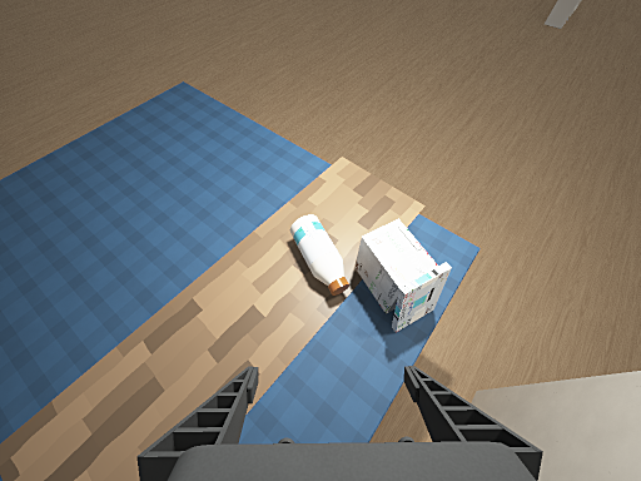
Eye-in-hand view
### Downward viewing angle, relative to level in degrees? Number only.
59

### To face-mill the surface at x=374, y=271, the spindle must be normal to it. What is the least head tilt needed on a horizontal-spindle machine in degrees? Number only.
0

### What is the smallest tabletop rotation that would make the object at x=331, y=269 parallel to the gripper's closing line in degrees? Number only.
64

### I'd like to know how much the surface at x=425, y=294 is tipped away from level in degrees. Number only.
78

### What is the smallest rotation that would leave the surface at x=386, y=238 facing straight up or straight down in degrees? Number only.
0

